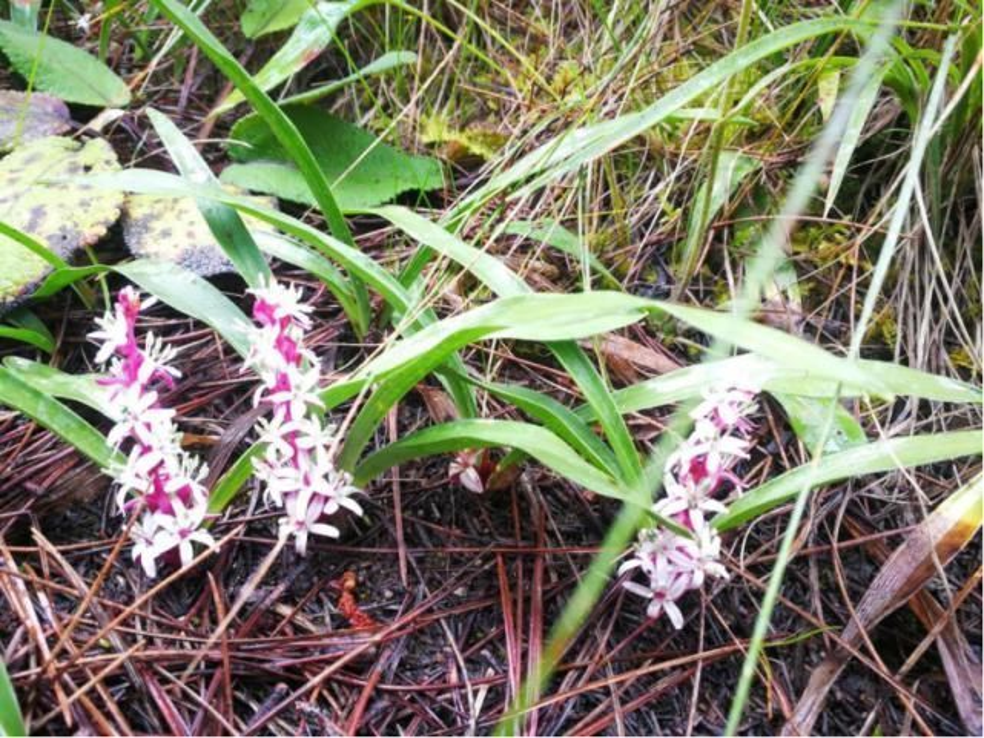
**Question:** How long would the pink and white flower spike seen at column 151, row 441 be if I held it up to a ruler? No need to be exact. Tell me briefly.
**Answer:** Roughly 3 inches at its longest.

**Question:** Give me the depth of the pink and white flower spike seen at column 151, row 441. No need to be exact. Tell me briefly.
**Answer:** Depth: 17 inches.

